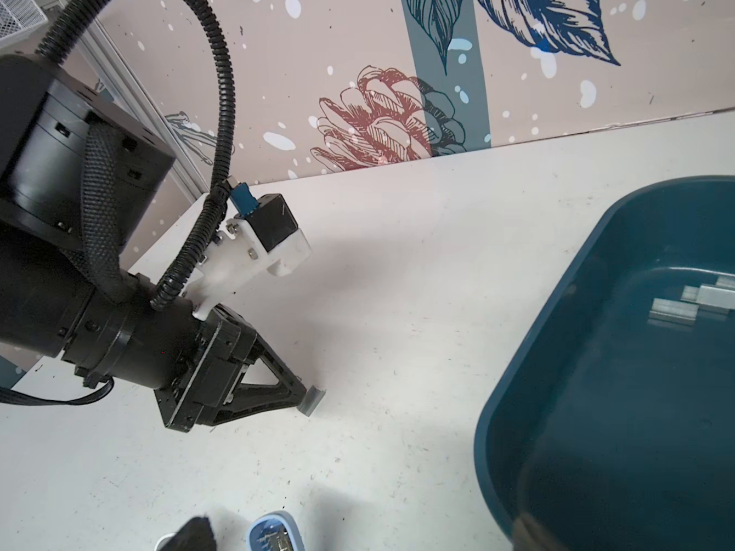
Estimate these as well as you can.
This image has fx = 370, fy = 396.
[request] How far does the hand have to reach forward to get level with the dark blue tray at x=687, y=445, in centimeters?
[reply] 8.7 centimeters
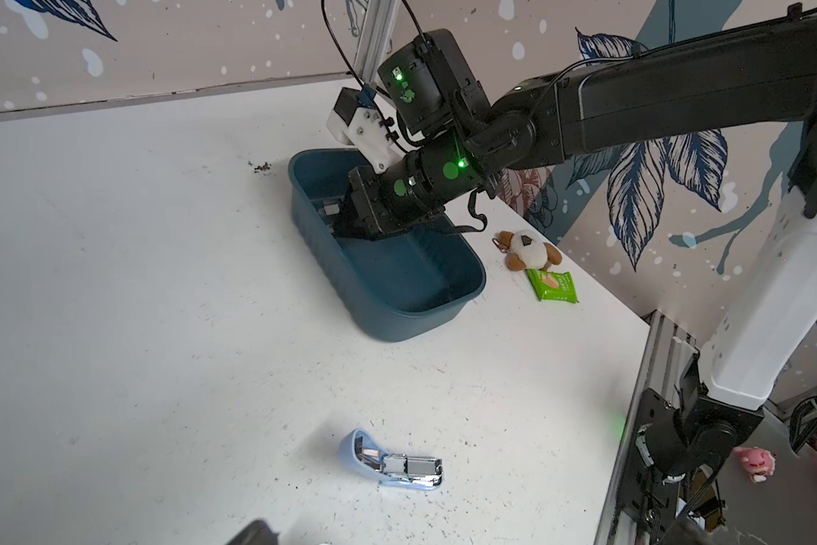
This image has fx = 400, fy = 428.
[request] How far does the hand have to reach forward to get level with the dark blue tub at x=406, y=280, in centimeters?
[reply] 40.9 centimeters
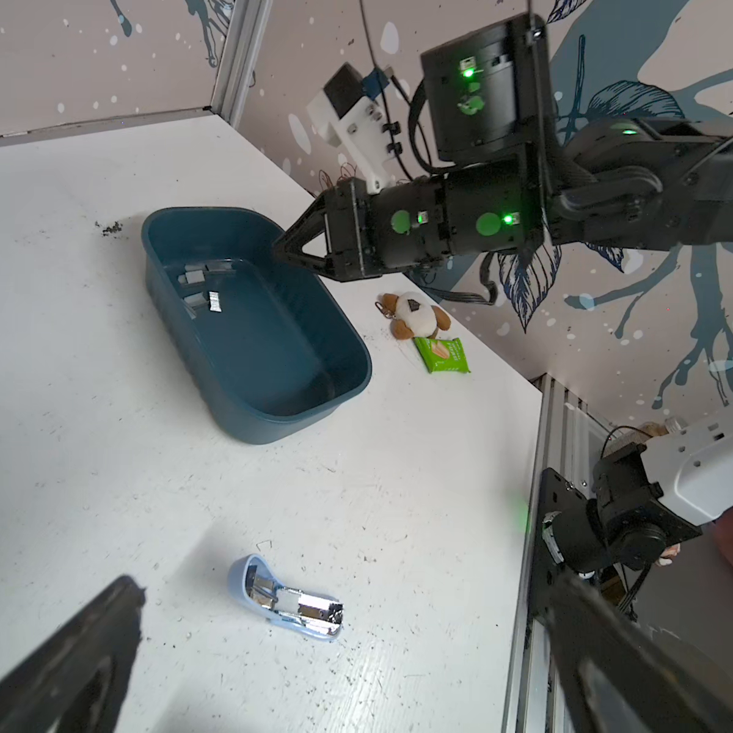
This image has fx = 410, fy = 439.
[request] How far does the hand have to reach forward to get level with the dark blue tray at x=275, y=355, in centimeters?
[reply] 34.6 centimeters
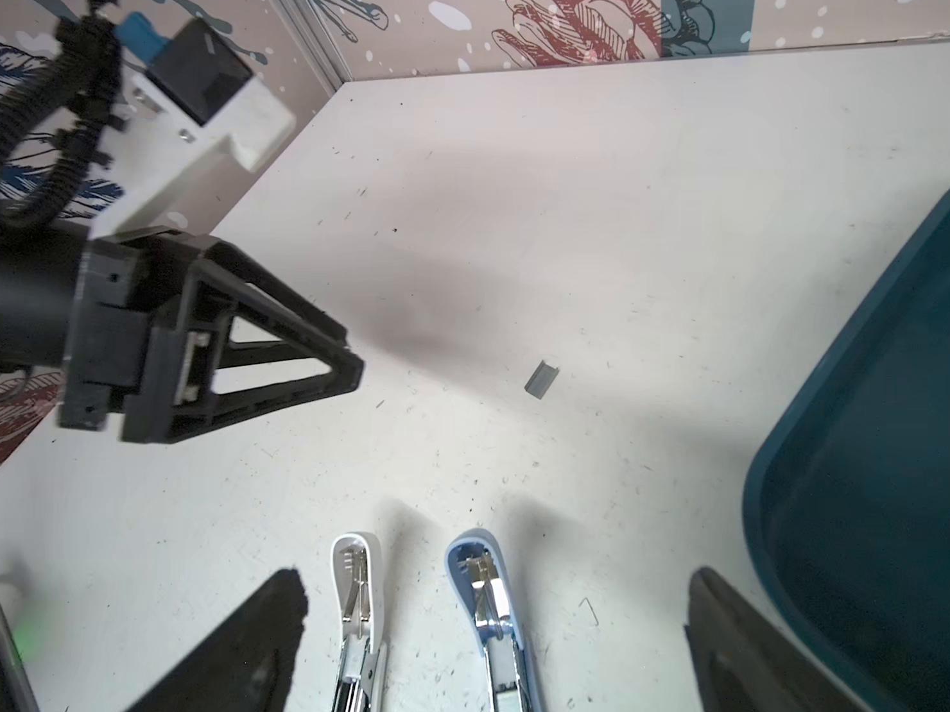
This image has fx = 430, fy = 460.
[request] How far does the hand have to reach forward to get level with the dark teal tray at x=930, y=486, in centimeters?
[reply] 8.7 centimeters
